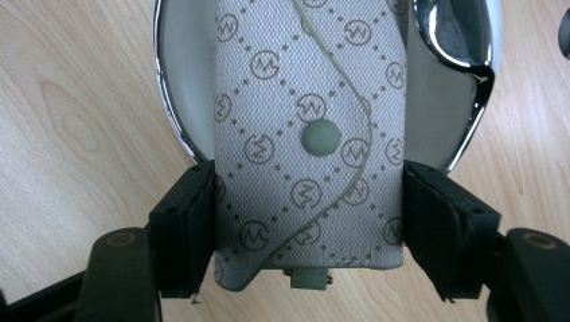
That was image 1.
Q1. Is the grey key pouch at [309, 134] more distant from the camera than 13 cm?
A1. No

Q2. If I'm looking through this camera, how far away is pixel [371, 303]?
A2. 25.2 cm

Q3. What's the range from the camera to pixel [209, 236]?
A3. 8.1 cm

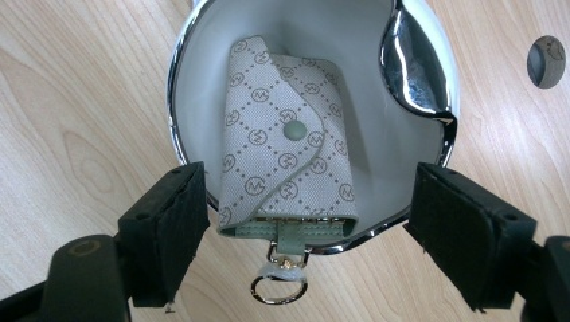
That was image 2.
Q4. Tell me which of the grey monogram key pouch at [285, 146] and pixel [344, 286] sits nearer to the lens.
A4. The grey monogram key pouch at [285, 146]

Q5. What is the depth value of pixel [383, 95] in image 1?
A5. 8.1 cm

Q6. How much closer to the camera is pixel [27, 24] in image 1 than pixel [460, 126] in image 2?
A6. 10.5 cm

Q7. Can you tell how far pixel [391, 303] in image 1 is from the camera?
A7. 25.7 cm

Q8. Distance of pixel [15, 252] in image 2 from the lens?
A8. 17.9 cm

